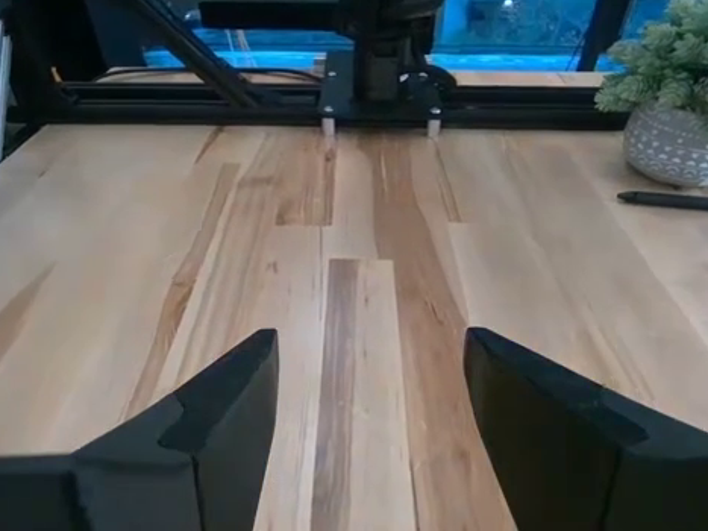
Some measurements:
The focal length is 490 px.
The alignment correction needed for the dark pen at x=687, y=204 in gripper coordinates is 10.6 inches right and 1.5 inches down.
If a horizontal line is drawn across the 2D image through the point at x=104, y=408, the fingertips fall above it.
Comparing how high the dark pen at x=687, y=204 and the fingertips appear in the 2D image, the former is higher.
